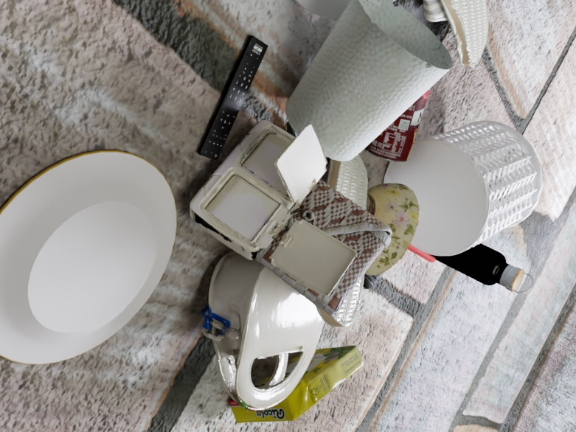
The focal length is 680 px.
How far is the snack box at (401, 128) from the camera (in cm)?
96.4
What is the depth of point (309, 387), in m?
0.974
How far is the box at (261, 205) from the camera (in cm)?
71.7
